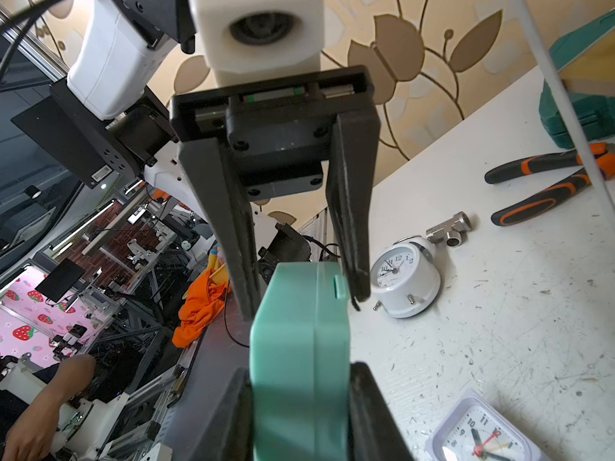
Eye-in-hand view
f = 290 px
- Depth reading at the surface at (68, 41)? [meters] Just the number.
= 0.599
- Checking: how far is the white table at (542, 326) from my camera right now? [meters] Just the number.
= 0.256
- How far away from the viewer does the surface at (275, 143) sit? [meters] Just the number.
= 0.133
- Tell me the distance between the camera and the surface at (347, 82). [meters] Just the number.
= 0.129
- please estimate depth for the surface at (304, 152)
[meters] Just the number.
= 0.141
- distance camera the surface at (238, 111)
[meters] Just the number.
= 0.122
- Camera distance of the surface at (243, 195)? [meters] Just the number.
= 0.151
